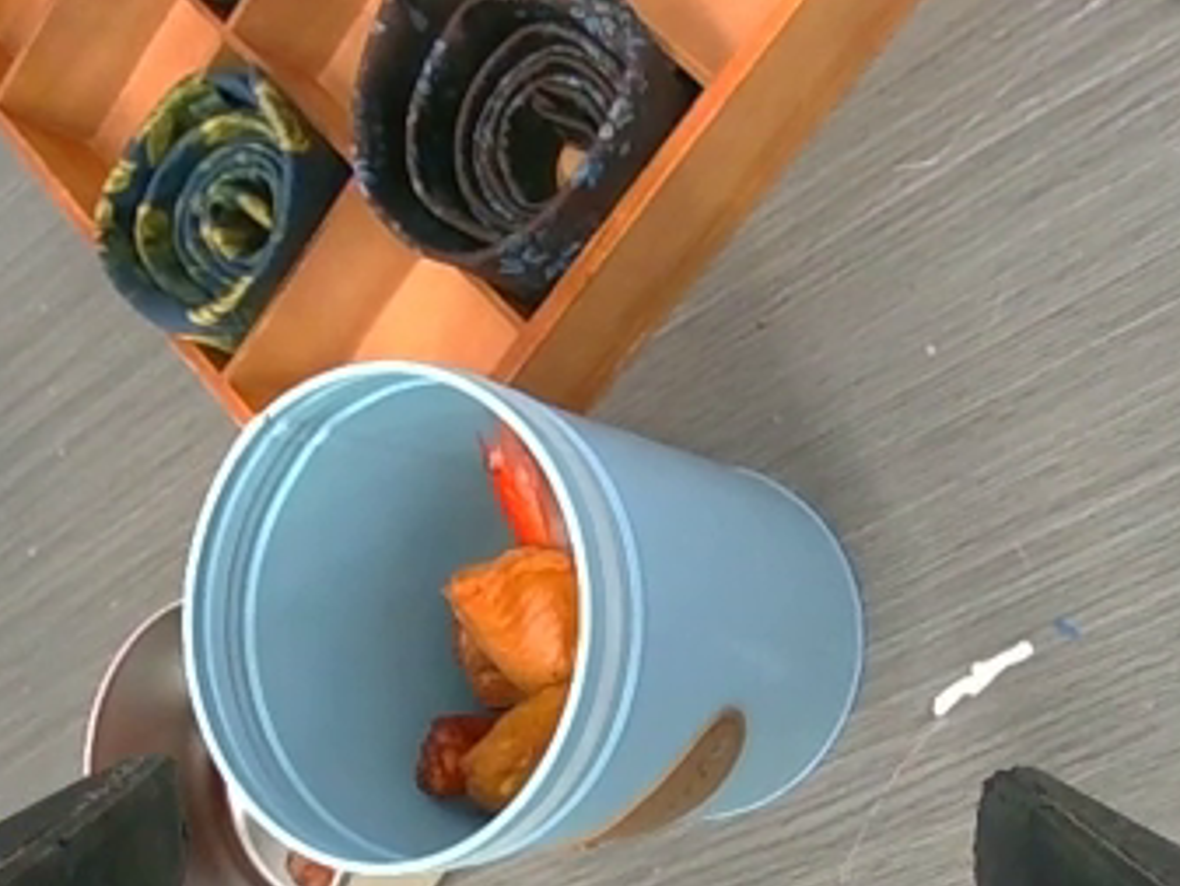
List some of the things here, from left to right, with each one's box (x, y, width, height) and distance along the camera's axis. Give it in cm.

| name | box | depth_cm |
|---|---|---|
| rolled dark necktie | [95, 70, 252, 287] | 46.3 |
| light blue plastic container | [182, 361, 683, 514] | 33.1 |
| orange food piece | [445, 546, 136, 151] | 33.3 |
| orange food piece | [462, 683, 105, 129] | 32.3 |
| red chili pepper | [483, 427, 84, 123] | 33.0 |

